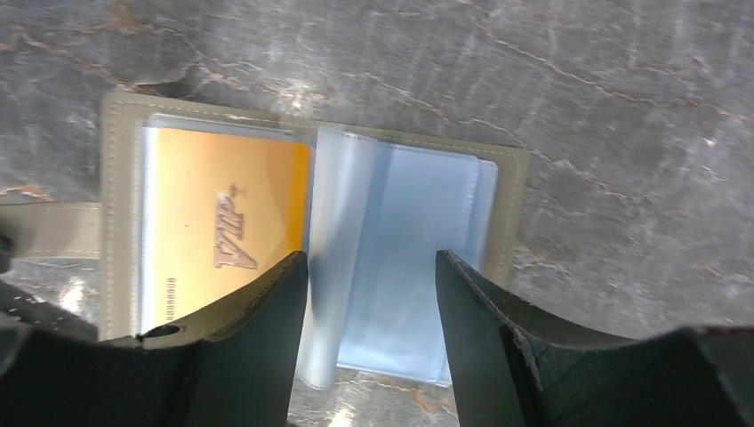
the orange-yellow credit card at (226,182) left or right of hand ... left
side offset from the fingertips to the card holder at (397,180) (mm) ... 10 right
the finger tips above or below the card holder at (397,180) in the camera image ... below
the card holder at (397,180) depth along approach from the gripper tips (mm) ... 25
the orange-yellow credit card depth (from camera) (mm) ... 145
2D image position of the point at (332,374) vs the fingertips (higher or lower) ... lower
